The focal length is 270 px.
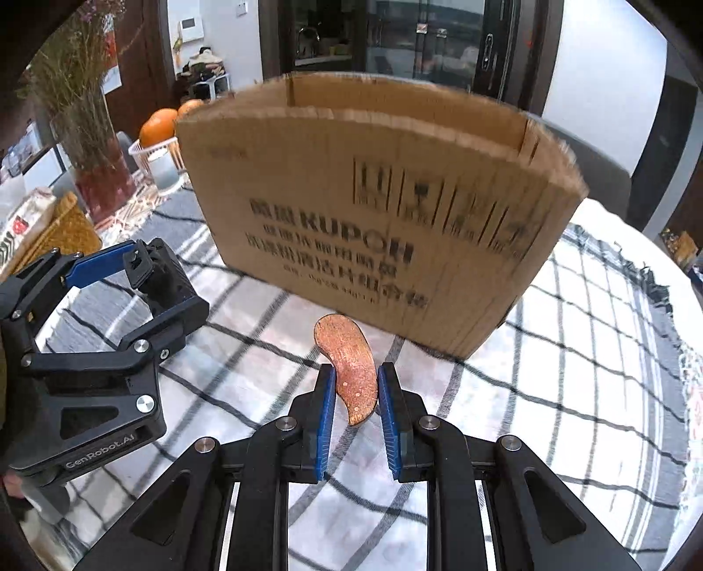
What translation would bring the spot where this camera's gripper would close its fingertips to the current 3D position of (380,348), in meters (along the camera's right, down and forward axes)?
(0.017, -0.003, 0.067)

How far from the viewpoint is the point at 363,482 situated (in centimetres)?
14.1

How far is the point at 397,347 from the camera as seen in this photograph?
0.644 feet

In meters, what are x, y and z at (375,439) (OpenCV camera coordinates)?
(0.013, 0.088, 0.157)

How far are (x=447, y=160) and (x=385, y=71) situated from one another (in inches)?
60.60

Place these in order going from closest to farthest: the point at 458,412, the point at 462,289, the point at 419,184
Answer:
the point at 419,184 < the point at 462,289 < the point at 458,412

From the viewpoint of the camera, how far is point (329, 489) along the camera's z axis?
137mm

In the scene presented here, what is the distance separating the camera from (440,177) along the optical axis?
0.091 metres

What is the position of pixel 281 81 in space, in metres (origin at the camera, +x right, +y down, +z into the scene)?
(-0.070, -0.210, 0.186)

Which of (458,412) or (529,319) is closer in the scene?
(458,412)

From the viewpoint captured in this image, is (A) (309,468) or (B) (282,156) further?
(B) (282,156)

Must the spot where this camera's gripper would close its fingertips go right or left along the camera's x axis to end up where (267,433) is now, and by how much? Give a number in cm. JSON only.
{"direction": "left", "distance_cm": 2.8}

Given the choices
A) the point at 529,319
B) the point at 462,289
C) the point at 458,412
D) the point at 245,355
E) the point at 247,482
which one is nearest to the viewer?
the point at 247,482

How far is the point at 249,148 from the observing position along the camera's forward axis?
11.6 centimetres

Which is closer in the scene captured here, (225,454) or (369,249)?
(225,454)

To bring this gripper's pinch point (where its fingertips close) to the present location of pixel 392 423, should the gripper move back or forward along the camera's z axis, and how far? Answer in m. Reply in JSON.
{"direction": "back", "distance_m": 0.051}

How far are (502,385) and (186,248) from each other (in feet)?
1.097

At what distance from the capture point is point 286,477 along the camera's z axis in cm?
6.5

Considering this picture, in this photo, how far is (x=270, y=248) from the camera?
18.1 centimetres

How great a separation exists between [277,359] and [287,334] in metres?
0.021

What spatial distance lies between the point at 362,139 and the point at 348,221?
0.149 ft

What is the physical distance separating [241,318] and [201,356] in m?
0.047

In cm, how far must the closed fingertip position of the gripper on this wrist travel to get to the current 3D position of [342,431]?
5.7

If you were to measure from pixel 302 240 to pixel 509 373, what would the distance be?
0.591ft

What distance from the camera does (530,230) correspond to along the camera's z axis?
8.9 centimetres

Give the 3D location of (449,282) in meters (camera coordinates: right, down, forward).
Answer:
(0.048, -0.010, 0.132)

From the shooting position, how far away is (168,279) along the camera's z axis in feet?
0.390
